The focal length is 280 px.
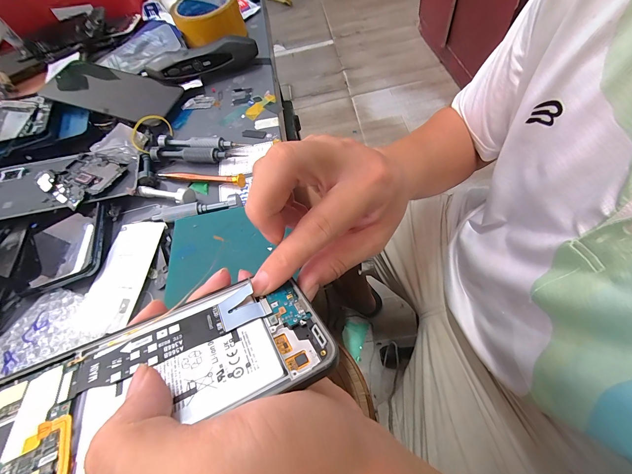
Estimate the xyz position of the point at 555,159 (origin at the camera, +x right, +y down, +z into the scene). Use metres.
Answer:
(0.203, -0.066, 0.238)

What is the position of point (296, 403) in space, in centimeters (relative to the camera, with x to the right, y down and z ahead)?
(-0.8, 6.4, 10.9)

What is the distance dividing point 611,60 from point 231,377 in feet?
0.997

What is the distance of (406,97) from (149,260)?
141.8 cm

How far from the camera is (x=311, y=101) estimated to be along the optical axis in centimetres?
146.2

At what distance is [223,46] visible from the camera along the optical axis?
1.167ft

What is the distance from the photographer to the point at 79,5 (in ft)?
1.479

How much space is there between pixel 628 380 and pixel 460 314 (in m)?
0.187

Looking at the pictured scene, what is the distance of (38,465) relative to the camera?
0.349 feet

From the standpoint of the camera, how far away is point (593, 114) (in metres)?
0.201

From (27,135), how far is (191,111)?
0.180 m

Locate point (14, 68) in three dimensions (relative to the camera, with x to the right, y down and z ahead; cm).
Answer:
(-45.4, -25.4, 42.3)

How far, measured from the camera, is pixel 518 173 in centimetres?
28.2

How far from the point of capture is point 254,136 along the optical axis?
1.042 ft

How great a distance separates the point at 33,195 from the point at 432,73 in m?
1.614

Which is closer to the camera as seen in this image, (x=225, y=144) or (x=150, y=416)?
(x=150, y=416)

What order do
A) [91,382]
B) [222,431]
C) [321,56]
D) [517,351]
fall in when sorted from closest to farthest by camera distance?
[222,431], [91,382], [517,351], [321,56]

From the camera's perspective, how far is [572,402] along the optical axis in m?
0.218

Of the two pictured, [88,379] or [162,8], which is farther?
[162,8]

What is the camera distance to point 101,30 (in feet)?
1.400

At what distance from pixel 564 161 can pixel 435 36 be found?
1.558 m

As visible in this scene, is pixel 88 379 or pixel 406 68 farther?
pixel 406 68

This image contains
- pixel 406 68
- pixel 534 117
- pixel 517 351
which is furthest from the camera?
pixel 406 68
